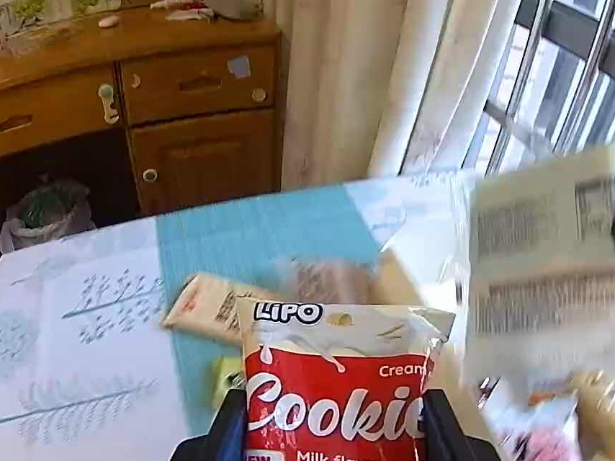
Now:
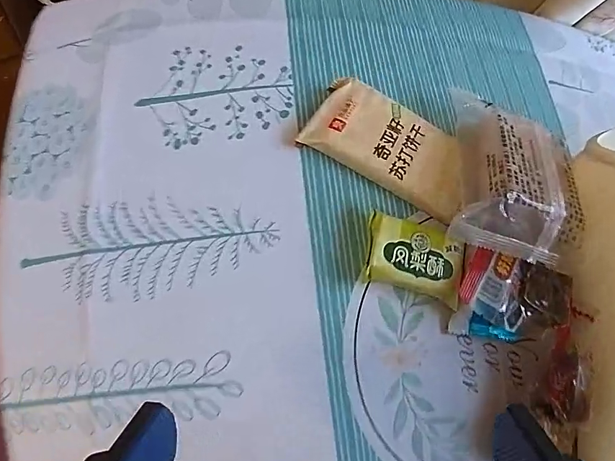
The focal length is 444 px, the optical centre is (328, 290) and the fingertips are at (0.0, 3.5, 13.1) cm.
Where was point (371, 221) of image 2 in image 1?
[218, 365]
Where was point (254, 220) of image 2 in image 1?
[141, 380]
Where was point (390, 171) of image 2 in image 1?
[229, 328]
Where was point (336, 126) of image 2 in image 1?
[189, 307]
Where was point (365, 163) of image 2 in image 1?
[211, 327]
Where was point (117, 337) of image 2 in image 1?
out of view
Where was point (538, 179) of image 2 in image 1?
[331, 296]
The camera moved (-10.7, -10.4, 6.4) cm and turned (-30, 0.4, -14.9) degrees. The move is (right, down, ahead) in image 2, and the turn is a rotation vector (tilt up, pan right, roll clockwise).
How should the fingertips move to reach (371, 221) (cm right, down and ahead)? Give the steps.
In image 1: (218, 365)
Lens distortion: small
With the camera's turn undone = (218, 365) rotated by (30, -0.4, 14.9) degrees = (222, 92)
Parallax in x = 222 - 371 = -149 px
Pixels from centre = 222 - 328 = -106 px
Depth = (focal length * move right - pixels from centre * move ahead) / parallax = (444 * (-10.7) - (-106) * 6.4) / (-149) = (-4750.8 - (-678.4)) / (-149) = -4072.4 / (-149) = 27.3 cm
Right of the camera = (x - centre x) * depth / focal length = (371 - 328) * 27.3 / 444 = 2.6 cm
Down from the camera = (y - centre y) * depth / focal length = (221 - 290) * 27.3 / 444 = -4.2 cm
Offset = (right, down, depth) - fingertips = (2.6, -4.2, 27.3) - (0.0, 3.5, 13.1) = (2.6, -7.7, 14.2) cm
Between the fingers? no
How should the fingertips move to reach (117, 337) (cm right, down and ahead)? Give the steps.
In image 1: out of view, so can't triangulate
Depth ~ 23.3 cm
Right of the camera ~ -12.1 cm
Down from the camera ~ 2.7 cm
Offset = (right, down, depth) - fingertips = (-12.1, 2.7, 23.3) - (0.0, 3.5, 13.1) = (-12.1, -0.8, 10.2) cm
Between the fingers? no
